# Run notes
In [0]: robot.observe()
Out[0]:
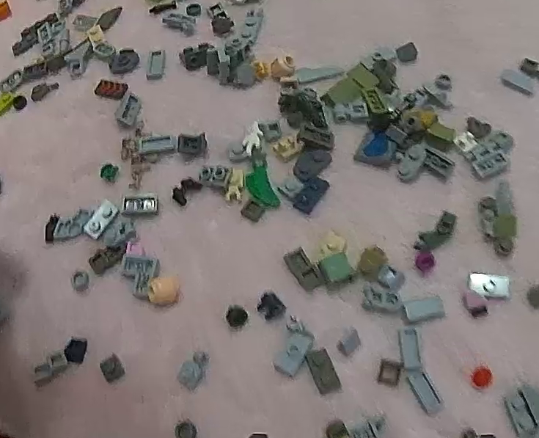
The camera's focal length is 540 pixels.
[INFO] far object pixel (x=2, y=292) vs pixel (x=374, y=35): pixel (x=374, y=35)
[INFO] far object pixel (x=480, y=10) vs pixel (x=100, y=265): pixel (x=480, y=10)
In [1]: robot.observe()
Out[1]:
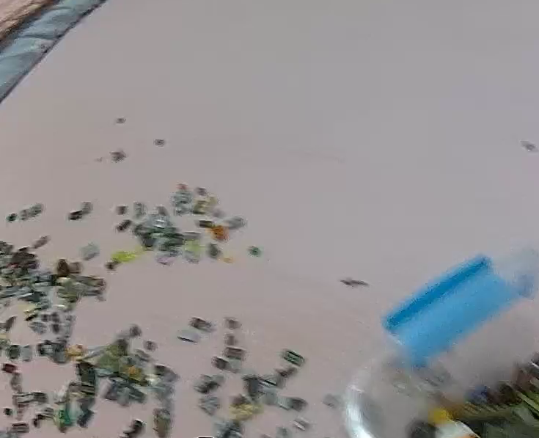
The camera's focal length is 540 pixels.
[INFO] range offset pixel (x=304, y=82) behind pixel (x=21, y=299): 6 inches
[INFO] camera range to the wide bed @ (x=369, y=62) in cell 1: 28 inches
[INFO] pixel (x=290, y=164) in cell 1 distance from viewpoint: 23 inches
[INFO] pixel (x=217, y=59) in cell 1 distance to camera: 32 inches
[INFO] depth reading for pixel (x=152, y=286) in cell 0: 8 inches
